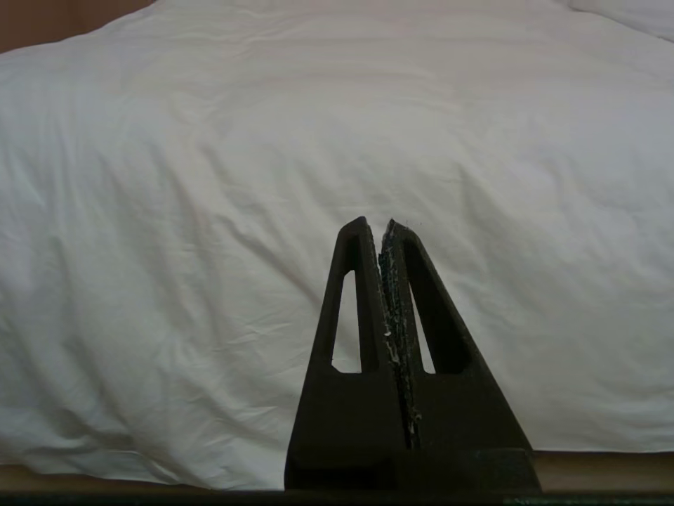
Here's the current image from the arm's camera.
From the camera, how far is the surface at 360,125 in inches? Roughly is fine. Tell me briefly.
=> It's roughly 20 in from the lens.
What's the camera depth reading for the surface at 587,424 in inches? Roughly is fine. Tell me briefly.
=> It's roughly 22 in from the lens.
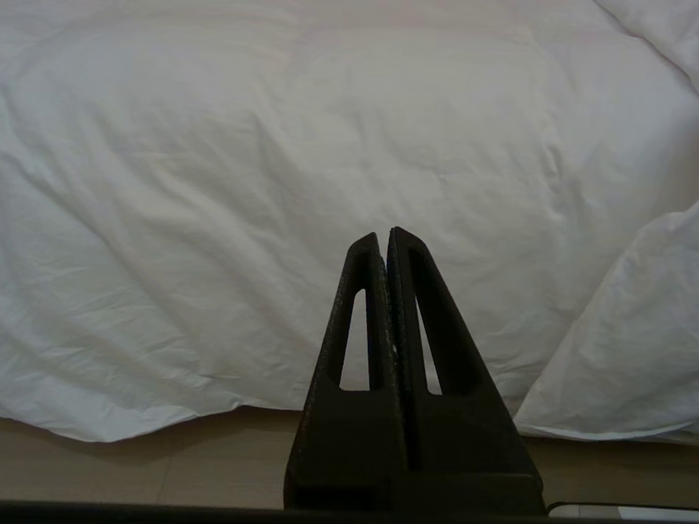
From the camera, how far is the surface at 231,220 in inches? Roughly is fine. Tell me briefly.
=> It's roughly 20 in from the lens.
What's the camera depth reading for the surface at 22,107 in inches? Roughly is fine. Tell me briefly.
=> It's roughly 19 in from the lens.
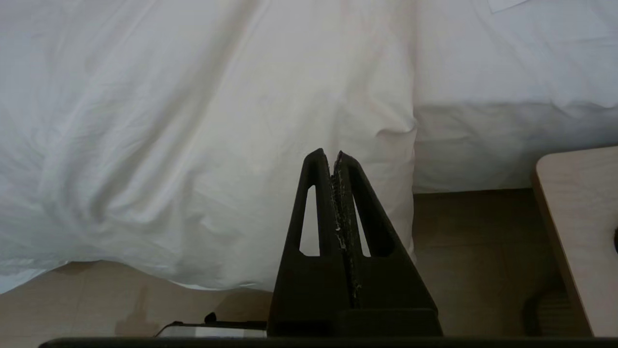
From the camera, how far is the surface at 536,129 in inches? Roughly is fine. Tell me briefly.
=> It's roughly 13 in from the lens.
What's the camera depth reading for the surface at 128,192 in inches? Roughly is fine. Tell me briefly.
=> It's roughly 14 in from the lens.
